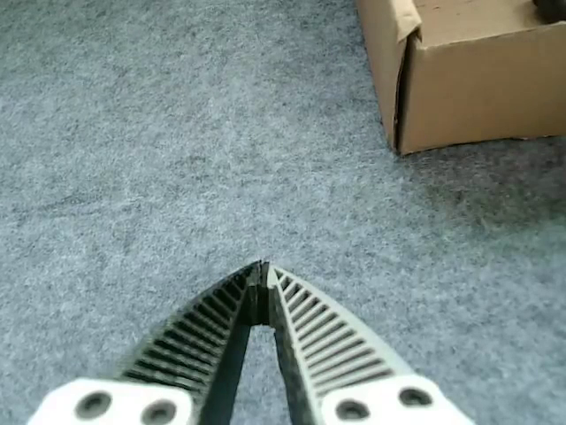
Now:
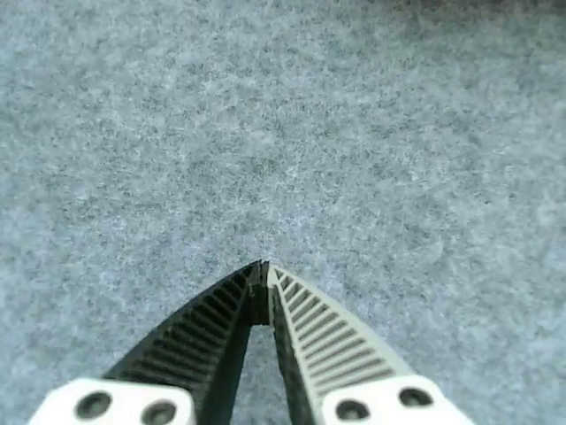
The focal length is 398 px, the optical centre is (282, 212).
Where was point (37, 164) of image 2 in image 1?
hidden
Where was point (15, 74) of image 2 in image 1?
[141, 281]
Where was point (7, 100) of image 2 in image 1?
[132, 303]
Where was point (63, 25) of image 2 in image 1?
[181, 240]
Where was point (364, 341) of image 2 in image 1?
on the gripper
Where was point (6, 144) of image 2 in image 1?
[127, 342]
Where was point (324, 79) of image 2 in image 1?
[401, 278]
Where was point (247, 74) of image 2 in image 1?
[331, 276]
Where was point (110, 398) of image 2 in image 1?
on the gripper
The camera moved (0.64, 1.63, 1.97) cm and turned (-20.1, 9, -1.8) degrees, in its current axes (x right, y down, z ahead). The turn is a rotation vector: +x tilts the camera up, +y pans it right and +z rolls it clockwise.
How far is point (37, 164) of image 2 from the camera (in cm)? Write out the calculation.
Match in image 1: hidden, so can't triangulate
Depth: about 13.6 cm
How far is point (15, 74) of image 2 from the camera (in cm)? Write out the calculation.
Match in image 1: (141, 281)
Lens distortion: small
With the camera's turn undone = (141, 281) rotated by (20.1, -9, 1.8) degrees = (65, 134)
Parallax in y = 134 - 74 = 60 px
Pixels from centre = 134 - 212 = -78 px
Depth = (focal length * move down - pixels from centre * move ahead) / parallax = (398 * 1.63 - (-78) * 1.97) / 60 = (648.74 - (-153.66)) / 60 = 802.4 / 60 = 13.4 cm
